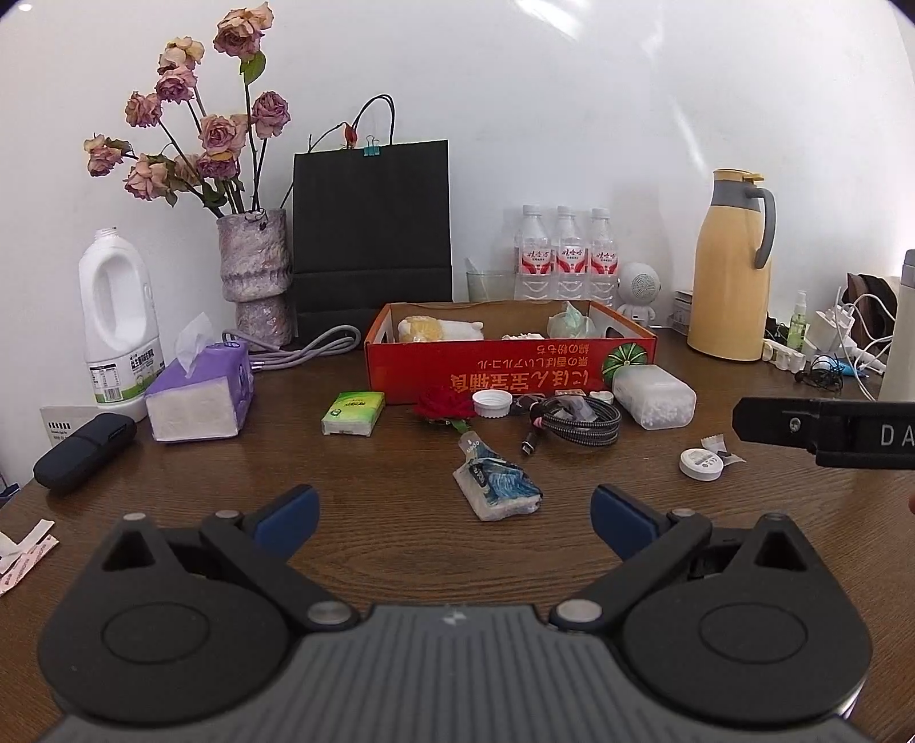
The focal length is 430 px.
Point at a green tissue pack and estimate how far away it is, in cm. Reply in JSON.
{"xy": [354, 414], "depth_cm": 39.8}
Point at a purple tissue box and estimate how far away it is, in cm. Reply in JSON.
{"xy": [207, 403], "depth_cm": 36.8}
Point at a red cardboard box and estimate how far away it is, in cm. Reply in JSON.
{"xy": [401, 370], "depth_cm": 44.4}
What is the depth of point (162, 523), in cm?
25.9
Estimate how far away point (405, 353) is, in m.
0.437
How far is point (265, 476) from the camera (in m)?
0.331
